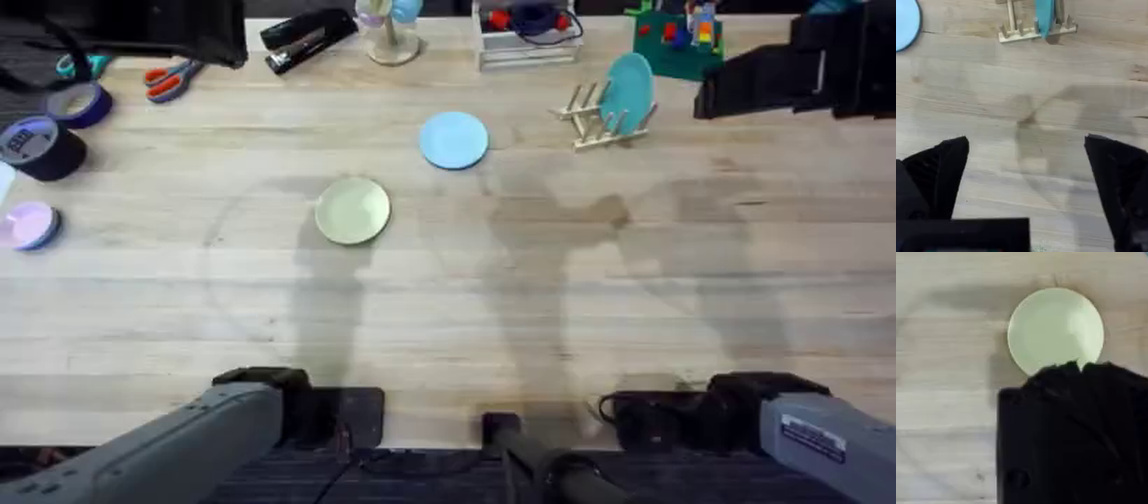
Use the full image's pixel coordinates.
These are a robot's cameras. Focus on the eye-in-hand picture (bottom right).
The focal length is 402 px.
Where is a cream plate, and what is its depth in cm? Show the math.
Position in the image: (1055, 329)
Edge pixels: (1007, 337), (1102, 321)
Size in pixels = √((1102 − 1007)² + (337 − 321)²) = 96 px
Real size ≈ 11.6 cm
Distance from the camera = focal length × real size ÷ size in pixels = 402 × 11.6 ÷ 96 = 48.6 cm
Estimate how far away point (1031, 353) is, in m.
0.492
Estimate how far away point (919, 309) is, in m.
0.493
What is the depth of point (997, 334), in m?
0.493
